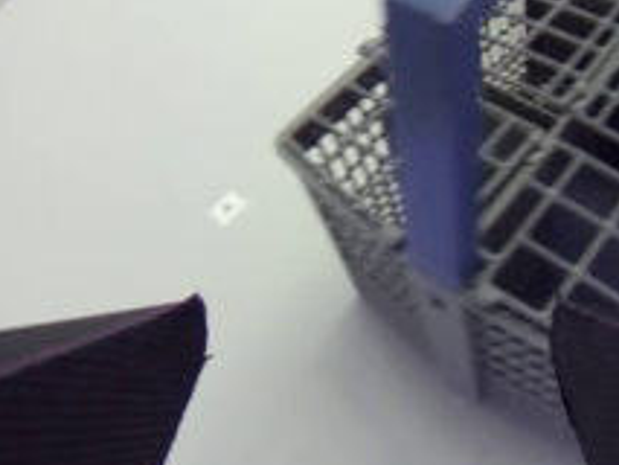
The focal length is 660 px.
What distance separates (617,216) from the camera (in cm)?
16.8

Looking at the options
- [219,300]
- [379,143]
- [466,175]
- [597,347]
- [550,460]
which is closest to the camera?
[597,347]

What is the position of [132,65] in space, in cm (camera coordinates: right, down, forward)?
(-12.9, -11.6, 45.1)

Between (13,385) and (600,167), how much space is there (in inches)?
6.47

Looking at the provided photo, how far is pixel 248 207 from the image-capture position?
1.177 feet

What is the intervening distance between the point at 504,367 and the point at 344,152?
0.300ft

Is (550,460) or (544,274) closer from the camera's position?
(544,274)

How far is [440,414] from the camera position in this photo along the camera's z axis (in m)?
0.275

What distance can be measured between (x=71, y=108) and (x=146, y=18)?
3.73 inches

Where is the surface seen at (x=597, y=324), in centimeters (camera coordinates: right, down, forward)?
(3.9, 1.4, 8.5)

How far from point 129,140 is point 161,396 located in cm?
33.8

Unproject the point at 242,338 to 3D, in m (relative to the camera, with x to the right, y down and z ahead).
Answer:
(-0.033, 0.052, 0.318)

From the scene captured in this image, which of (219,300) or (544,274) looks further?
(219,300)

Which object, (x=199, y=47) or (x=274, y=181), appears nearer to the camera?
(x=274, y=181)

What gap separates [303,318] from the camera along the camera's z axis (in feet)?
1.036

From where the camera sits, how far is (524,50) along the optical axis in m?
0.212

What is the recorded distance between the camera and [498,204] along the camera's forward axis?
18.1cm

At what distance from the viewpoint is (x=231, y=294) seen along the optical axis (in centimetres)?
33.3

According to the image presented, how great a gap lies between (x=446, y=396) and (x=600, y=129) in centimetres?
14.3

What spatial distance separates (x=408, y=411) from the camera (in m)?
0.279

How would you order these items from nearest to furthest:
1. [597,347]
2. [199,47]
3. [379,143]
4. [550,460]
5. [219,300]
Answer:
[597,347], [379,143], [550,460], [219,300], [199,47]

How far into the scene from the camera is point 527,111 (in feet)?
0.646

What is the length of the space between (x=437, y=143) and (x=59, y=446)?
0.092 m
